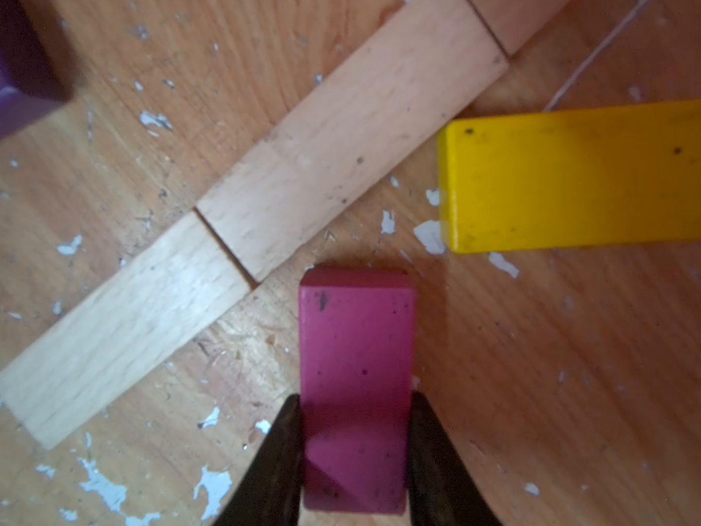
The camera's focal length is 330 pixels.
<question>Which way must you shift to be aligned with the yellow block seen at (x=578, y=172): left or right? Reply in plain English.</question>
<answer>From what I can see, right.</answer>
<question>how much up/down does the arm need to go, in the gripper's frame, to face the yellow block seen at (x=578, y=172) straight on
(in centimeters) No need to be exact. Reply in plain English.</question>
<answer>I'd say 6 cm up.</answer>
<question>Quick one: fingertip distance to the magenta block seen at (x=357, y=346)? (in centimeters) No need to be exact. Reply in plain English.</question>
<answer>3 cm away.</answer>
<question>What is the remaining forward travel for the fingers to reach the yellow block seen at (x=578, y=172)? (in centimeters) No need to be exact. Reply in plain English.</question>
<answer>Close to 1 cm.</answer>
